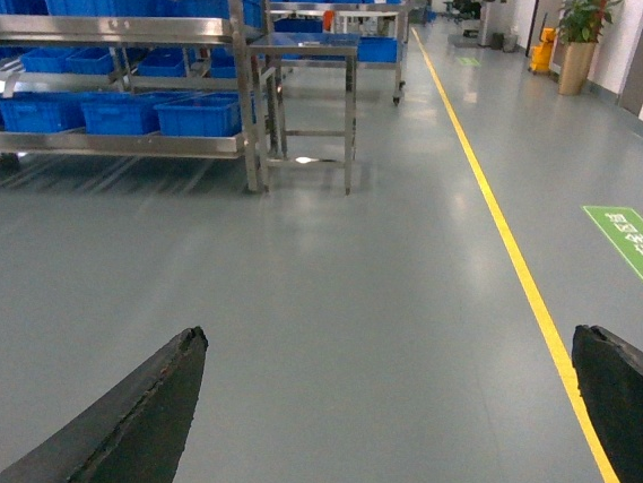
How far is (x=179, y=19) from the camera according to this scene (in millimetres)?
2028

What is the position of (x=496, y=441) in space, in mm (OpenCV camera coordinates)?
(469, 537, 1188)

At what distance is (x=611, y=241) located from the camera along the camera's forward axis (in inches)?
81.90

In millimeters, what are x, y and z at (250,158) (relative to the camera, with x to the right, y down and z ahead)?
(-380, -445, 2474)

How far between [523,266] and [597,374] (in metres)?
1.993

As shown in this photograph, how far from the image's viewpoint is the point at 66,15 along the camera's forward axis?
2.142 meters

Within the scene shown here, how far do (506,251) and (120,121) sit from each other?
200.8 cm

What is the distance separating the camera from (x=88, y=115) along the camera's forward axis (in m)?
2.379

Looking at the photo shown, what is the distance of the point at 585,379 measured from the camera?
0.304ft

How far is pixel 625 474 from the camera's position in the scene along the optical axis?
8.2 cm

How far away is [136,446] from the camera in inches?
2.91

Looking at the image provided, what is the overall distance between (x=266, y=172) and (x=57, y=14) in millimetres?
1190

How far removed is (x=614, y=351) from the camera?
0.087m

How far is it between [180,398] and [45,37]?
8.429 feet

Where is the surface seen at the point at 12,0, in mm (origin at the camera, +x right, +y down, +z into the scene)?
(-1383, -1085, 2124)

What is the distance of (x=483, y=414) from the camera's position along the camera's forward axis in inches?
49.69

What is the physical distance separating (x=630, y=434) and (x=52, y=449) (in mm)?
96
